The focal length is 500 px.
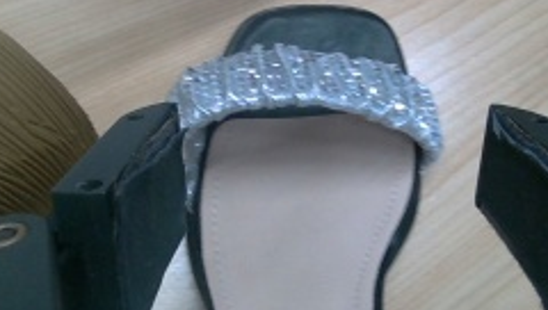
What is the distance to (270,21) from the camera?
0.661 ft

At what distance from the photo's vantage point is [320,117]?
18.7 centimetres

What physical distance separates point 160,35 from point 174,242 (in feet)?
0.441

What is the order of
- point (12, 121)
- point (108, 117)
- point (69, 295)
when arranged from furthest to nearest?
point (108, 117) > point (12, 121) > point (69, 295)

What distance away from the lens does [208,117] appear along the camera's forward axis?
0.493 feet

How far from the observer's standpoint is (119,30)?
0.210 metres

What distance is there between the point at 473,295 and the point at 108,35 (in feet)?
0.584

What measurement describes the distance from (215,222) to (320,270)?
37mm

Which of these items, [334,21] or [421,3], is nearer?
[334,21]

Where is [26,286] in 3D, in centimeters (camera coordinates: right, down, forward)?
(-3.0, 1.6, 6.3)

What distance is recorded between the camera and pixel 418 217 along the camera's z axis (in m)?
0.192

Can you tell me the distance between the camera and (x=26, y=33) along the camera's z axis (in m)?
0.204

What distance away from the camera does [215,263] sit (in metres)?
0.153

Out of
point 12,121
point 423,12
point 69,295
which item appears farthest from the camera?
point 423,12

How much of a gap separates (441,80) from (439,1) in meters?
0.049

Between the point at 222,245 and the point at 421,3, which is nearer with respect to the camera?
the point at 222,245

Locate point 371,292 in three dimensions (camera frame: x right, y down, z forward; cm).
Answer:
(3.0, 4.3, 15.3)

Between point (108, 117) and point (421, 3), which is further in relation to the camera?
point (421, 3)

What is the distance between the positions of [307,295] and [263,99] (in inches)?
2.38

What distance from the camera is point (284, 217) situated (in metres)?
0.166

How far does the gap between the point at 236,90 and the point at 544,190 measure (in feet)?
0.310

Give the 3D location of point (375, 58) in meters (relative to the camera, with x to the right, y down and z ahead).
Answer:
(0.041, -0.039, 0.195)

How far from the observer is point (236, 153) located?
17.5cm
